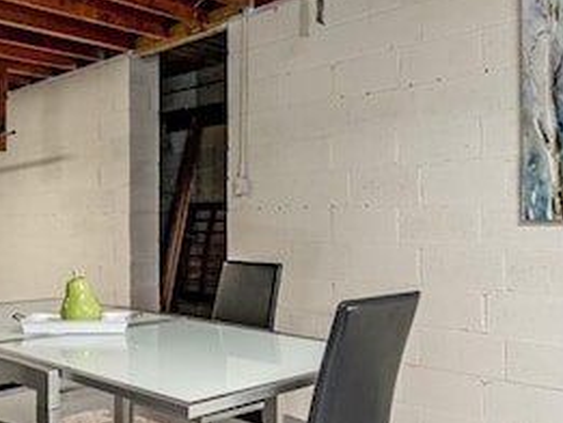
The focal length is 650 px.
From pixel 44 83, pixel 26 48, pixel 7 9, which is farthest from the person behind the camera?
pixel 44 83

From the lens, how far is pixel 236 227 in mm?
4010

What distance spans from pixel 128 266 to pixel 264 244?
1.37m

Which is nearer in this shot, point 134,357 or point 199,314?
point 134,357

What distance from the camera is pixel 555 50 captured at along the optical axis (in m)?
2.86

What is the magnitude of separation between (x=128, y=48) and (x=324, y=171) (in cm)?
203

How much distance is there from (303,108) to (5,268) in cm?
373

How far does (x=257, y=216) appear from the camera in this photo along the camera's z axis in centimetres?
388

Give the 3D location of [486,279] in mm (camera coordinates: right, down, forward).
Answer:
(888, 310, 3058)

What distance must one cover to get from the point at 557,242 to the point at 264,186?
1.60 m

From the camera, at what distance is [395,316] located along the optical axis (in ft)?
4.98

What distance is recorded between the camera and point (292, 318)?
372cm

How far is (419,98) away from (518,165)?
1.86ft

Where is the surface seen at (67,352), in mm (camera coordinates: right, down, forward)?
(-629, 414, 1824)

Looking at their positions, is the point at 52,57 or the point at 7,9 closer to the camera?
the point at 7,9

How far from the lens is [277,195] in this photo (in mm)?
3790

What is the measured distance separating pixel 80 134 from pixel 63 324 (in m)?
3.28

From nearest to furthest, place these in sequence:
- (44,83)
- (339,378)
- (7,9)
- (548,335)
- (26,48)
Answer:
(339,378), (548,335), (7,9), (26,48), (44,83)

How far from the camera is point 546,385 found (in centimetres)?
289

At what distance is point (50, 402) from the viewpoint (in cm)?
158

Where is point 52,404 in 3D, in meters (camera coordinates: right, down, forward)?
(-0.59, 0.50, 1.59)

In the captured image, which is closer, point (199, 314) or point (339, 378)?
point (339, 378)

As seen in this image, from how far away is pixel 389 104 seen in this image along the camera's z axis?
132 inches
